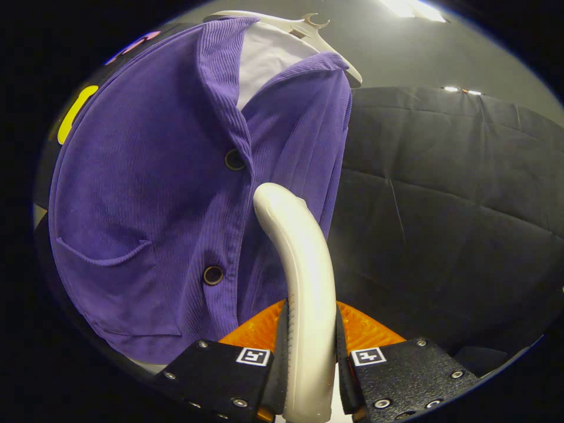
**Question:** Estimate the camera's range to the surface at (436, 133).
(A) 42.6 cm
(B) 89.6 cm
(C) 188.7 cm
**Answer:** (A)

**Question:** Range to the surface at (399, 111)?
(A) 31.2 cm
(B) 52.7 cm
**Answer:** (B)

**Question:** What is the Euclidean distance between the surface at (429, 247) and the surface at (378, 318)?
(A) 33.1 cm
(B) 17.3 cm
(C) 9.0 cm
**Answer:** (A)

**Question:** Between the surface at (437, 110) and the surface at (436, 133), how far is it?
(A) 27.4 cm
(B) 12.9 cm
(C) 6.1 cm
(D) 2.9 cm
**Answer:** (B)

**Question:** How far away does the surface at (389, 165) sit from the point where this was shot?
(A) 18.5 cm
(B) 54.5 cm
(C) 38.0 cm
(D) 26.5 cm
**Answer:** (B)

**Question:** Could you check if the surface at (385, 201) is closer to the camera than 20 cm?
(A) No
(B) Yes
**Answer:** (A)

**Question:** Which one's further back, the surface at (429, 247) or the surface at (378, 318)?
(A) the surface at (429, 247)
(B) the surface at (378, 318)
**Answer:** (B)

